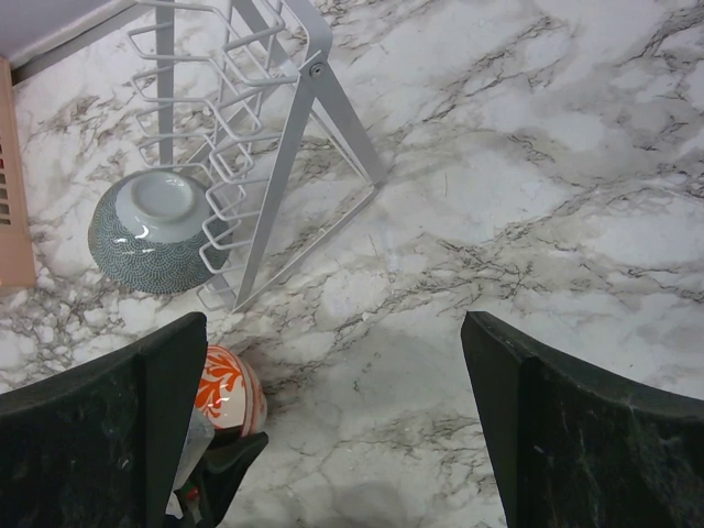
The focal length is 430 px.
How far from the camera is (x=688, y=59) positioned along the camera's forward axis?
0.311 metres

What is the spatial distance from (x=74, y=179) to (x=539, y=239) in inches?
21.35

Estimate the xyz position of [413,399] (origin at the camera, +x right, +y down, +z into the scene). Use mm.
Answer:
(52, 117, 379)

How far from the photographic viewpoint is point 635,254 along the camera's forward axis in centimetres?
32.1

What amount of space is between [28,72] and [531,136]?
64.6 centimetres

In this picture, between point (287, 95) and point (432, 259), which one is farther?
point (287, 95)

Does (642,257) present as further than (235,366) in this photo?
No

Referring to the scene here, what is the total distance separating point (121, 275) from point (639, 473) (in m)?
0.360

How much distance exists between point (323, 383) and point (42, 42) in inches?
22.79

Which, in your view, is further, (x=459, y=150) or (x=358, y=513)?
(x=358, y=513)

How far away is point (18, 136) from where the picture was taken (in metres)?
0.578

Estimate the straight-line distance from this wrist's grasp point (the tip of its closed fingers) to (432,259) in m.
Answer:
0.240

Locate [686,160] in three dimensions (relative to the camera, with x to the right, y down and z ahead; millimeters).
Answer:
(241, -77, 310)

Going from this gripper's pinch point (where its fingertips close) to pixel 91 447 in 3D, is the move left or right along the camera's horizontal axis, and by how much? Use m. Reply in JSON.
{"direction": "left", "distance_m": 0.043}

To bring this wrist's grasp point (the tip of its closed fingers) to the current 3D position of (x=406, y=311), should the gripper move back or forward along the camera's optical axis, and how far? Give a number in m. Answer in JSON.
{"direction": "forward", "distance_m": 0.234}

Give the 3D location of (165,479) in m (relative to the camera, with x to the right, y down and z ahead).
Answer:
(-0.050, 0.057, 0.115)

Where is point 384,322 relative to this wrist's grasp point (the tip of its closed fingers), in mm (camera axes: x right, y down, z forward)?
(34, 33, 241)

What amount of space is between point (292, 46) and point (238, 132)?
3.98 inches

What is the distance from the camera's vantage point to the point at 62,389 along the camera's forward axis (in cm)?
8.3

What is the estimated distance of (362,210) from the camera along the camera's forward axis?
39.9 centimetres

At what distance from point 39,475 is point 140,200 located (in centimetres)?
29.9

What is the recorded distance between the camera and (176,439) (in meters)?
0.122

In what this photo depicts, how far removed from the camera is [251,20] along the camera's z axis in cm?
35.1

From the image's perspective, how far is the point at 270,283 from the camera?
41.1 cm

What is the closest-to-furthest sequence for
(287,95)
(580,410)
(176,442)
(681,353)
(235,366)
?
(580,410) < (176,442) < (681,353) < (235,366) < (287,95)

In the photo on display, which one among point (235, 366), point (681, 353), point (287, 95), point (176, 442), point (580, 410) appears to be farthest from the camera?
point (287, 95)

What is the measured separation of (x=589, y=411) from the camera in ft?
0.239
